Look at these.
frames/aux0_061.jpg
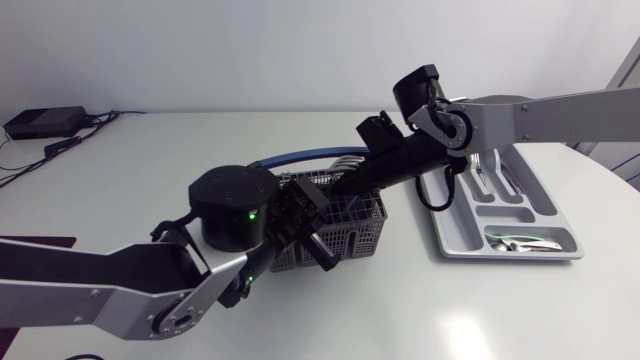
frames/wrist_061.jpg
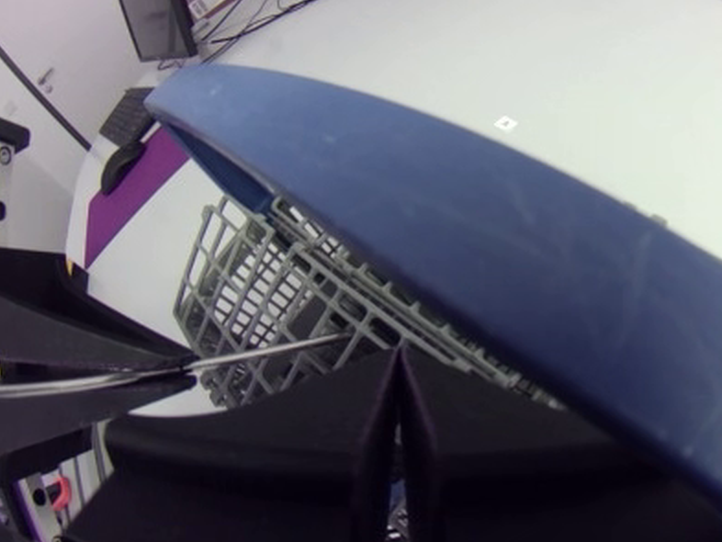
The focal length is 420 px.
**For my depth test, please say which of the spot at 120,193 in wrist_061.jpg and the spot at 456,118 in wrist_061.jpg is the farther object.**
The spot at 120,193 in wrist_061.jpg

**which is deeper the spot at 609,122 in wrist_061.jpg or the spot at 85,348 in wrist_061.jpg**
The spot at 609,122 in wrist_061.jpg

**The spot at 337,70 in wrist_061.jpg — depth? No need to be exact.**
52cm

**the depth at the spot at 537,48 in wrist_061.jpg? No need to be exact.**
37cm

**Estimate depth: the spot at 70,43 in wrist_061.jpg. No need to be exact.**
177cm

